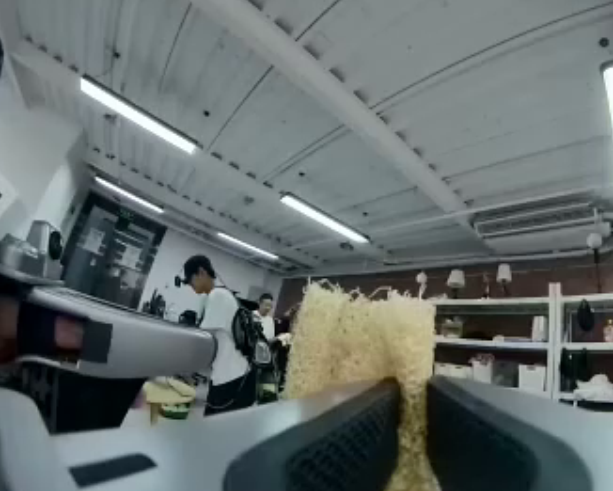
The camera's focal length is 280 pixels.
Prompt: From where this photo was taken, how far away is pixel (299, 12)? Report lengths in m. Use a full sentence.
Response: In camera coordinates, pixel (299, 12) has a depth of 1.433 m.

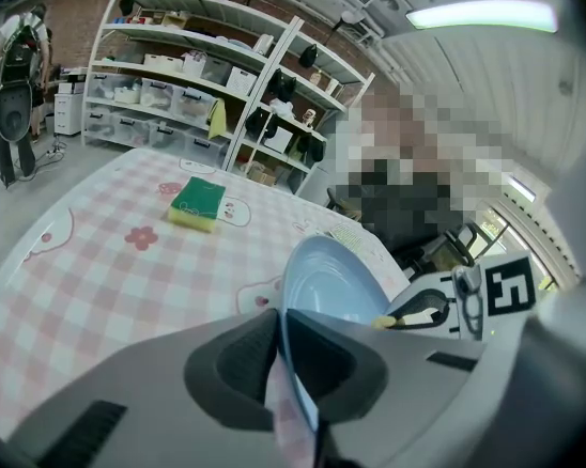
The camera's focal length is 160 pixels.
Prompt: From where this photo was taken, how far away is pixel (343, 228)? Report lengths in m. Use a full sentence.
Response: In camera coordinates, pixel (343, 228) has a depth of 0.447 m.

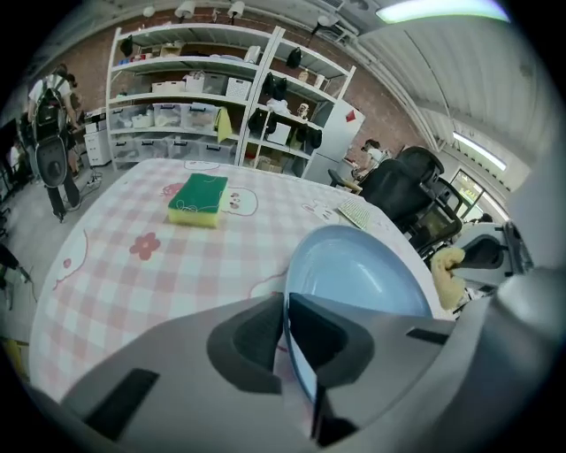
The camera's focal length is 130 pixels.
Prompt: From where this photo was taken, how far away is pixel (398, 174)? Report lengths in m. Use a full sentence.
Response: In camera coordinates, pixel (398, 174) has a depth of 0.489 m.

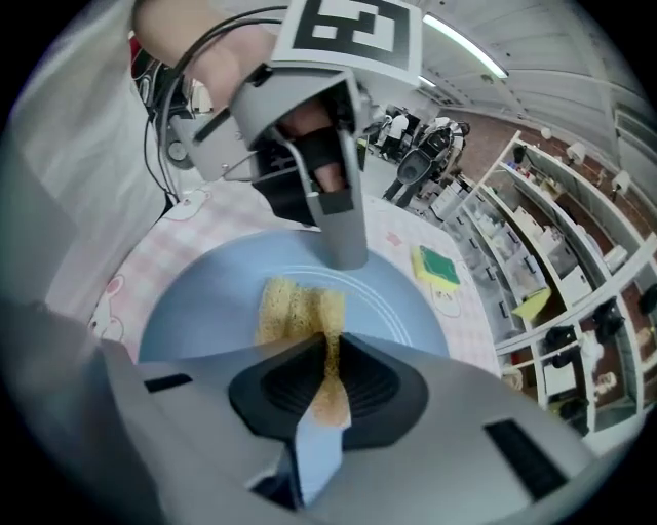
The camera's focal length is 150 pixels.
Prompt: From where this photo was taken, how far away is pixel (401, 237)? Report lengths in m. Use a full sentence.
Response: In camera coordinates, pixel (401, 237) has a depth of 0.291 m.

